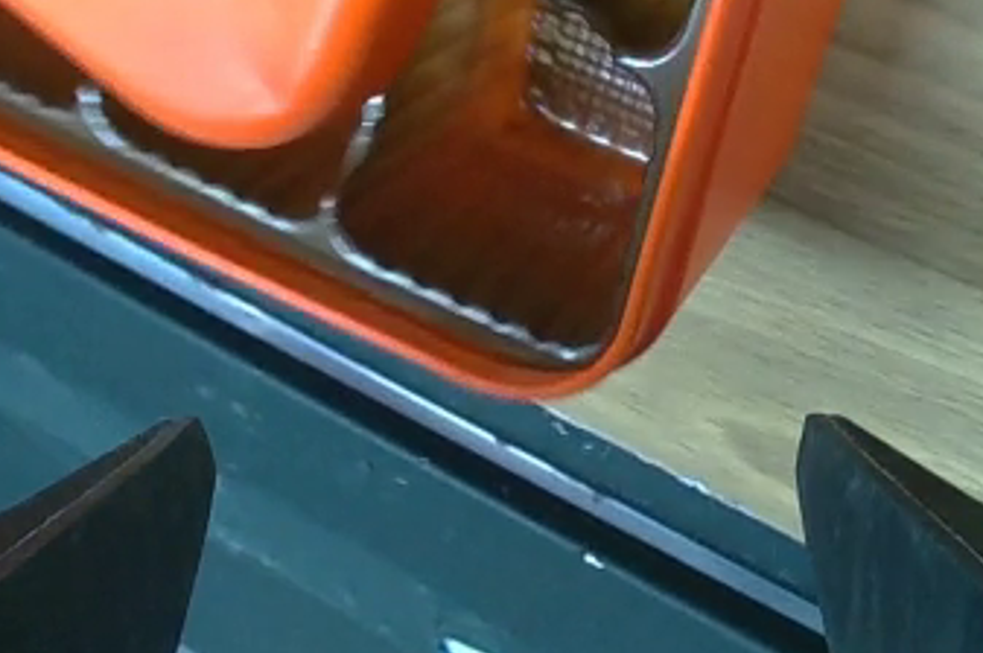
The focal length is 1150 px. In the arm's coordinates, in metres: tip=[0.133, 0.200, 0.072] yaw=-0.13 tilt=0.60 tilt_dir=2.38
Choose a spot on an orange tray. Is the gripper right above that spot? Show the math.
Orange tray: pixel (415, 188)
Spot straight below the gripper: (681, 248)
Error right in the picture ≈ -0.029 m
Error up in the picture ≈ 0.020 m
Picture right, in the arm's axes = (cos(yaw), sin(yaw)) = (cos(-0.13), sin(-0.13)) = (0.992, -0.130)
Picture up, in the arm's axes = (-sin(yaw), cos(yaw)) = (0.130, 0.992)
Move = error right × picture right + error up × picture up = -0.029 × (0.992, -0.130) + 0.020 × (0.130, 0.992) = (-0.026, 0.024) m
Target = tip + move = (0.133, 0.200) + (-0.026, 0.024) = (0.107, 0.224) m
Distance to move = √((-0.026)² + 0.024²) = 0.035 m
Lined up (within 0.02 m)? 0.035 ≥ 0.02, so no
